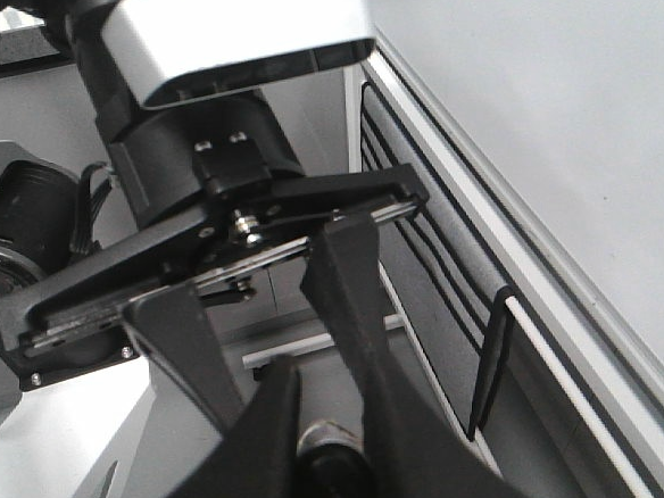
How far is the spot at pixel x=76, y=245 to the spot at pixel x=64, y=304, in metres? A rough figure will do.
0.22 metres.
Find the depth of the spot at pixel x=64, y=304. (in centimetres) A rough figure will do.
18 centimetres.
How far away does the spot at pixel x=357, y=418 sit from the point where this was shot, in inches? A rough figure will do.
47 inches.
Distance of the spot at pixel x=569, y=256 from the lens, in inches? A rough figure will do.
15 inches.
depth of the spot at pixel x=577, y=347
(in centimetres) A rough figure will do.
39 centimetres.
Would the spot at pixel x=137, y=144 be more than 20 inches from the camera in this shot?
No.
